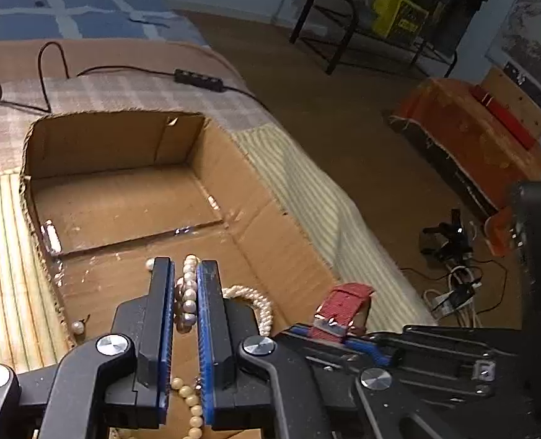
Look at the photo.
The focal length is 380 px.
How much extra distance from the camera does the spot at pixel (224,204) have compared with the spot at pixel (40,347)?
Relative to the spot at pixel (40,347), the spot at pixel (224,204) is further back by 13.6 centimeters.

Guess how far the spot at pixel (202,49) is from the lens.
The distance from the camera to the spot at pixel (202,49) is 59.0 centimeters.

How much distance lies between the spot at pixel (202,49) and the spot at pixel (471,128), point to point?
The Euclidean distance from the spot at pixel (202,49) to the spot at pixel (471,128) measures 125.5 centimeters.

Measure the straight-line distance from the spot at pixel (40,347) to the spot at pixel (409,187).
The spot at pixel (40,347) and the spot at pixel (409,187) sit about 132.8 centimeters from each other.

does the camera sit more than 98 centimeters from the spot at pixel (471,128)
Yes.

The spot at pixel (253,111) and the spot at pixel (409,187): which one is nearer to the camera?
Comparing the spot at pixel (253,111) and the spot at pixel (409,187), the smaller distance from the camera belongs to the spot at pixel (253,111).

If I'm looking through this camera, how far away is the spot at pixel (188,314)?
The spot at pixel (188,314) has a depth from the camera of 11.5 centimeters.

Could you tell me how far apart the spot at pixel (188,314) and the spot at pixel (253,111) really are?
The spot at pixel (188,314) and the spot at pixel (253,111) sit about 42.9 centimeters from each other.

